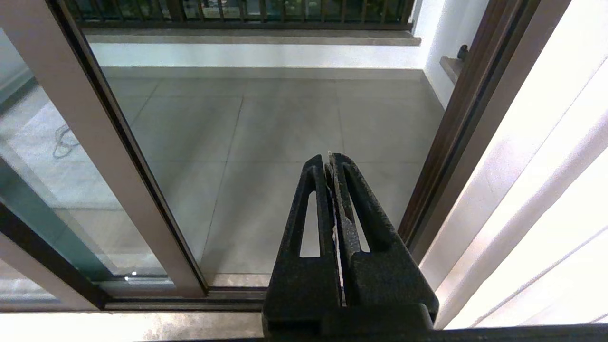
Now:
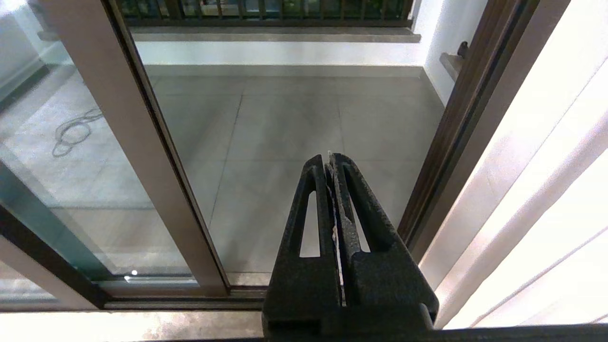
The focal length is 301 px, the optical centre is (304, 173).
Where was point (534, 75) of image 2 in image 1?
[533, 77]
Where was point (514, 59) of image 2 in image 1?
[513, 62]
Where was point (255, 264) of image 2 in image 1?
[255, 266]
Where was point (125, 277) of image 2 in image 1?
[126, 278]
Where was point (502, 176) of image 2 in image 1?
[502, 177]
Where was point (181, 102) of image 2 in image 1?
[182, 104]
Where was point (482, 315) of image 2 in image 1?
[483, 316]
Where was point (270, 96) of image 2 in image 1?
[270, 98]
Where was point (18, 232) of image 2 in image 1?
[19, 232]
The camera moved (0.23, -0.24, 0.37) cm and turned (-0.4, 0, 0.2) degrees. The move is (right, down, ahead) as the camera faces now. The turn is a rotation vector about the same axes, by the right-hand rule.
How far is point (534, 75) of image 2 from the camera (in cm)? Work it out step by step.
In image 1: (533, 77)
Lens distortion: too large to triangulate
Estimated depth ≈ 35.3 cm
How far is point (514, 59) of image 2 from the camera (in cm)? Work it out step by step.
In image 1: (513, 62)
Lens distortion: small
Without the rotation = (513, 62) rotated by (0.4, 0, -0.2) degrees = (513, 59)
Parallax in x = 513 − 514 = -1 px, too small to triangulate
Estimated depth ≈ 36.5 cm
